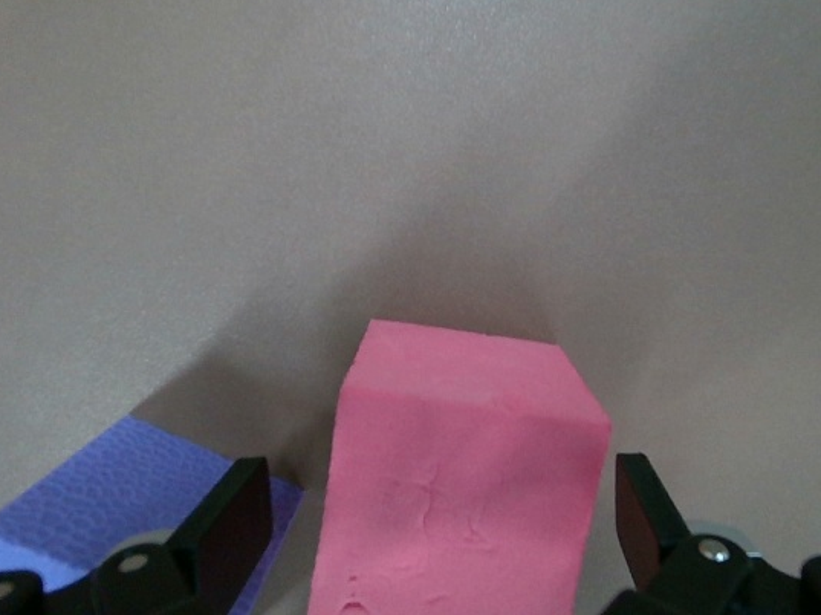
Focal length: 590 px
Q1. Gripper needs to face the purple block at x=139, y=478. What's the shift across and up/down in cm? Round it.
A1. left 8, down 0

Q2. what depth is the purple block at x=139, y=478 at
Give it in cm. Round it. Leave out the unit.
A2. 16

